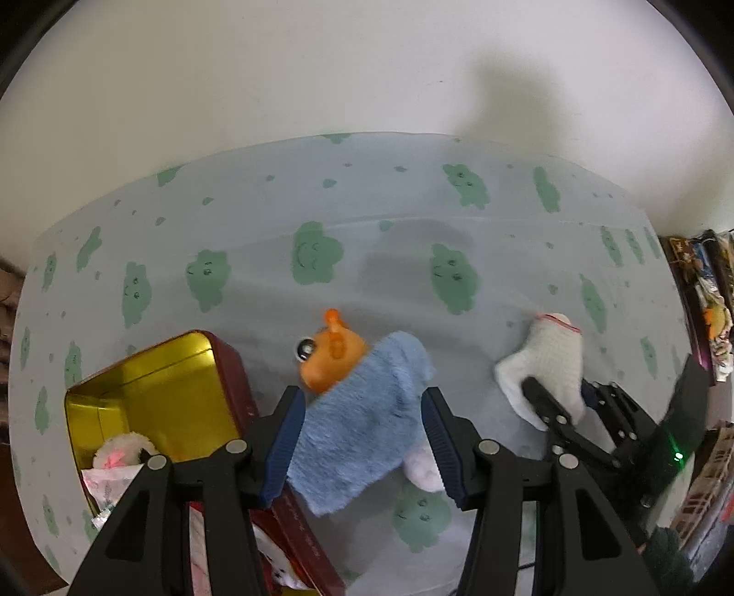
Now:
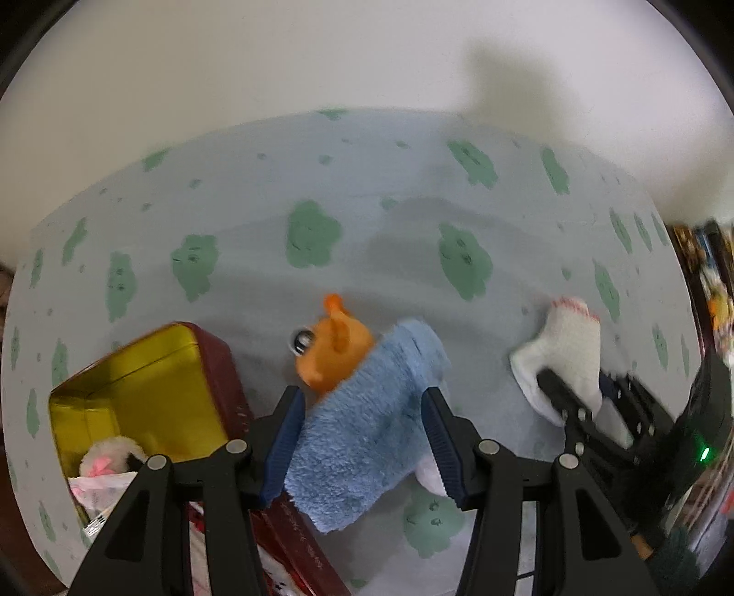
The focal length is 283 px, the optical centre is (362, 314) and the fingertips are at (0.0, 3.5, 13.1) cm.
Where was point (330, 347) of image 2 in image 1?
[328, 354]
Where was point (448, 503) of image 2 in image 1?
[436, 500]
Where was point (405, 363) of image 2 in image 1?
[393, 369]
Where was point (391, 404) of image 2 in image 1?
[379, 402]
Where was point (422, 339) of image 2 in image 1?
[409, 349]
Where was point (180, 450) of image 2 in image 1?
[182, 450]
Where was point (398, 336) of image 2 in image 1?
[388, 345]
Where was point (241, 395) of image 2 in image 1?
[249, 397]
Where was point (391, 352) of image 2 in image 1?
[381, 359]
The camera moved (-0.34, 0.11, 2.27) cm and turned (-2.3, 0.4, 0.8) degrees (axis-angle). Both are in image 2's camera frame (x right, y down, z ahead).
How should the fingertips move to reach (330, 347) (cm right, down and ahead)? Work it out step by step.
Same point in image 1: (328, 354)
Lens distortion: small
With the camera's turn undone = (328, 354) rotated by (2.3, -0.4, -0.8) degrees = (327, 343)
Shift in y = 343 - 347 = -4 px, too small to triangulate
Depth by eye ~ 14.3 cm
Right of the camera = (x - centre x) * depth / focal length = (330 - 362) * 14.3 / 283 = -1.6 cm
Down from the camera = (y - centre y) * depth / focal length = (347 - 314) * 14.3 / 283 = 1.7 cm
From the fingertips = (right, down, depth) - fingertips = (-1.6, 1.7, 14.3) - (0.0, 3.5, 13.1) = (-1.6, -1.8, 1.2) cm
If I closed now, would that point be between the fingertips? no
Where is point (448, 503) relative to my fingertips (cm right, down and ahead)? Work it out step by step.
Same point in image 1: (436, 500)
Lens distortion: too large to triangulate
Depth by eye ~ 16.0 cm
Right of the camera ~ 6.0 cm
Down from the camera ~ 13.3 cm
From the fingertips = (right, down, depth) - fingertips = (6.0, 13.3, 16.0) - (0.0, 3.5, 13.1) = (6.0, 9.8, 2.9) cm
If I closed now, would that point be between the fingertips? no
